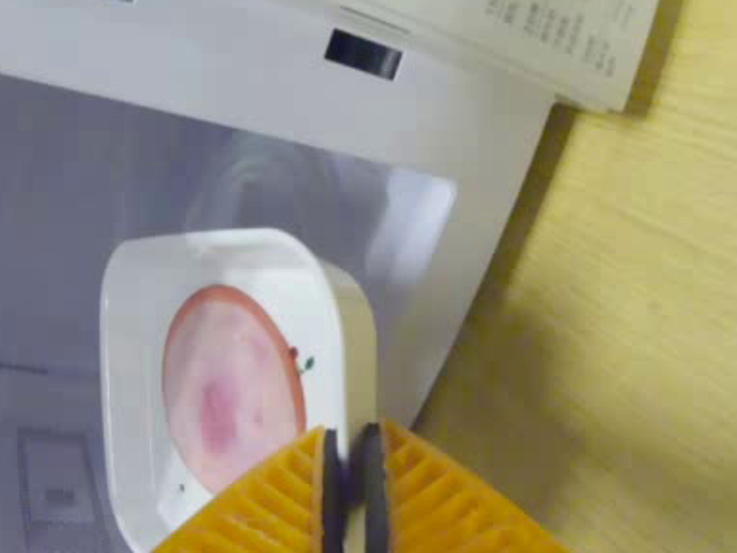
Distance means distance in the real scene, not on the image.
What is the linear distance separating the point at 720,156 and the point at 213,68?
6.33 inches

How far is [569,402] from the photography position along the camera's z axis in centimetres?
22.5

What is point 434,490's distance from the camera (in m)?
0.12

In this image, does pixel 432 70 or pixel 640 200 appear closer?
pixel 432 70

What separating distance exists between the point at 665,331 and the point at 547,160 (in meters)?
0.10

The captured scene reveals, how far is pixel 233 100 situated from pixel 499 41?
0.227ft

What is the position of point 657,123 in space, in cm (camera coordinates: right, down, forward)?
(10.5, -5.8, 19.8)

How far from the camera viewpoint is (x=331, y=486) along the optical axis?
0.412 ft

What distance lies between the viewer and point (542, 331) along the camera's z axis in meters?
0.24

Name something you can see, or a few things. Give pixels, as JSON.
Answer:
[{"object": "food dish", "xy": [229, 379]}]

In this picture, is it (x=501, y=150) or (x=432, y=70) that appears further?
(x=501, y=150)

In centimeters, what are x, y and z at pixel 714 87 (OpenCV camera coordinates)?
(12.0, -6.8, 17.7)

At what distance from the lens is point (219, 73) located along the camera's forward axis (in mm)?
138

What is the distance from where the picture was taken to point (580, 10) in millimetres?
145

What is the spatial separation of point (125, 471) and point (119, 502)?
0.058ft

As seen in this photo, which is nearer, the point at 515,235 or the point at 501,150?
the point at 501,150

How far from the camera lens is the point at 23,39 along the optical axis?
0.362 ft

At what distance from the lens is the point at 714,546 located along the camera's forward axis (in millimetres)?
162
